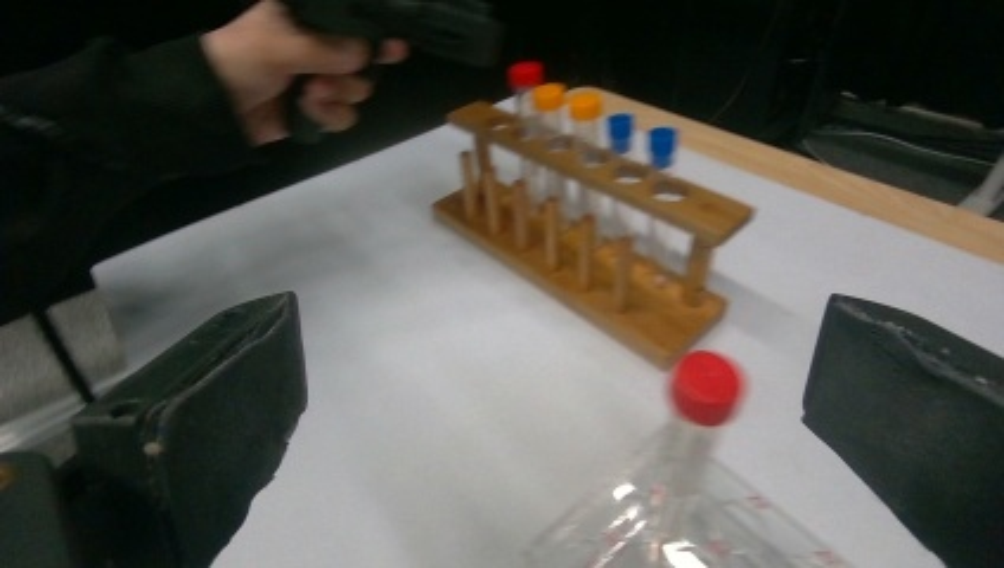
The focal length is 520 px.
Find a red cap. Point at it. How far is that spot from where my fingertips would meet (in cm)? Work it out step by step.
Where the fingertips would meet: pixel (541, 313), depth ~ 11.2 cm
Red cap: pixel (706, 379), depth ~ 15.1 cm
Ahead = object depth - fingertip depth = 15.1 - 11.2 = 3.9 cm
Right of the fingertips ~ 5.1 cm
Down from the fingertips ~ 2.2 cm
Distance = sqrt(ahead**2 + right**2 + down**2) = sqrt(3.9**2 + 5.1**2 + 2.2**2) = 6.8 cm
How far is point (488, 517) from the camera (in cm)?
25.2
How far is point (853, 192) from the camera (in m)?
0.470
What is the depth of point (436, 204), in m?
0.443
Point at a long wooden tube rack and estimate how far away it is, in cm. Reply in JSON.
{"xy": [649, 304], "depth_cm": 33.4}
